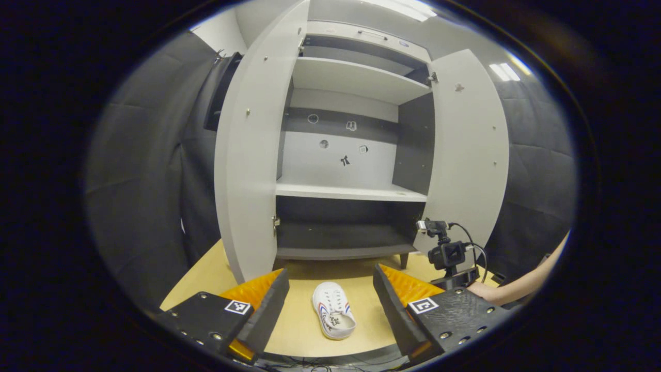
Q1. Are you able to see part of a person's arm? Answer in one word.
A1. Yes

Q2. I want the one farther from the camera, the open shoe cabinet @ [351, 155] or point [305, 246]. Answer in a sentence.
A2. Between the open shoe cabinet @ [351, 155] and point [305, 246], the one lying at greater depth is the open shoe cabinet @ [351, 155].

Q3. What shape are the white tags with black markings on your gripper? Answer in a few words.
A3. Roughly square.

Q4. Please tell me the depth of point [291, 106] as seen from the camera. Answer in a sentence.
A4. In this image, the depth of point [291, 106] is roughly 58.0 cm.

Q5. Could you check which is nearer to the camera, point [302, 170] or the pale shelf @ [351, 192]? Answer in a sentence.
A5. Of the pale shelf @ [351, 192] and point [302, 170], the one nearer the lens is the pale shelf @ [351, 192].

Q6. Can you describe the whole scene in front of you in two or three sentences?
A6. An open cabinet with pale doors and shelves stands ahead of me, with a single white shoe in front of it on a light wood-coloured surface. Two dark gripper fingers with orange parts reach in from the bottom of the view, and dark fabric hangs on both sides. On the right there is a black camera-like device and part of someone's arm.

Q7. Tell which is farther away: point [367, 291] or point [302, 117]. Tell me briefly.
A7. For point [367, 291] versus point [302, 117], the deeper object is point [302, 117].

